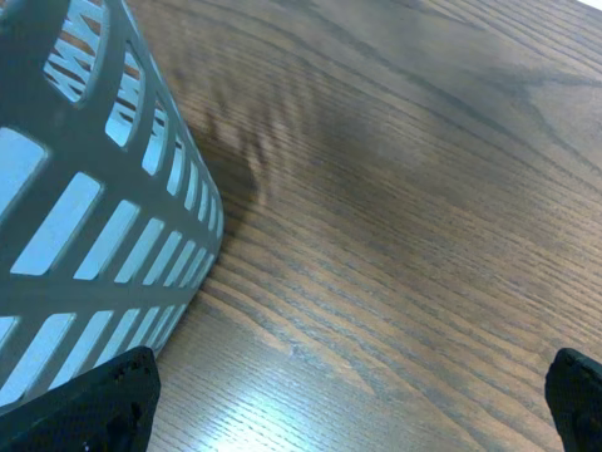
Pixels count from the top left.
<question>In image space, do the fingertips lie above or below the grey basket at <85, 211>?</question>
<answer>below</answer>
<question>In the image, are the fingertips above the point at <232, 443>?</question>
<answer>yes</answer>
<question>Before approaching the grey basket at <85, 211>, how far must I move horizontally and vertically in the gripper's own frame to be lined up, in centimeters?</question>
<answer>left by 6.4; up by 3.2</answer>
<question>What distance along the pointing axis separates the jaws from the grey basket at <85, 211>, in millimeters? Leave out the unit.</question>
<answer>20</answer>
